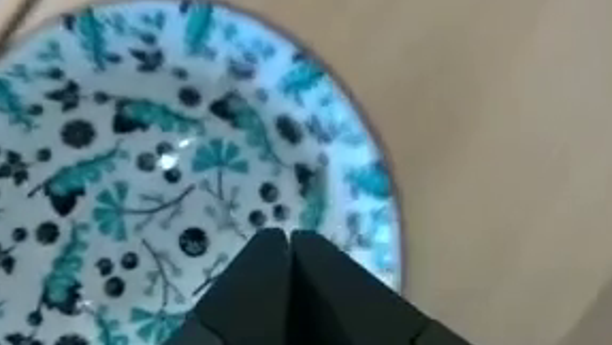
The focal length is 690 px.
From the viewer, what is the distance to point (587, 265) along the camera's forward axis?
20.8cm

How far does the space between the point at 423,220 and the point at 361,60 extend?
55 millimetres

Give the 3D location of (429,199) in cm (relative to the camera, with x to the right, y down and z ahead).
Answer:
(3.7, 0.8, 21.6)

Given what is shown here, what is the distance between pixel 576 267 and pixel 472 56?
0.07 meters

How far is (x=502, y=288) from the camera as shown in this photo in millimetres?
210

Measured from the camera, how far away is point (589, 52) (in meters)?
0.22

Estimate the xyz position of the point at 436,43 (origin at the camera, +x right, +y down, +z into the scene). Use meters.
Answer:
(0.041, -0.041, 0.223)

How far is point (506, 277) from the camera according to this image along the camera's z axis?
0.21m

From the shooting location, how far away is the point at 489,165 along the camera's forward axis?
0.21 metres

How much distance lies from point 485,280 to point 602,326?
6.3 centimetres

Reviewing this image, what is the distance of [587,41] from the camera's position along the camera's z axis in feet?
0.71

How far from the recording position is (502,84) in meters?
0.22

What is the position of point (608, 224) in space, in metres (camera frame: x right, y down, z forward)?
(0.086, 0.015, 0.208)

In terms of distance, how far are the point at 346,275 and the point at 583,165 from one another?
0.476ft

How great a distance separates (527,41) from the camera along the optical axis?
219mm

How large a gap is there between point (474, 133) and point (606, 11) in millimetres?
54

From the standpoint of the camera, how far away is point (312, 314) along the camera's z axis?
87 mm
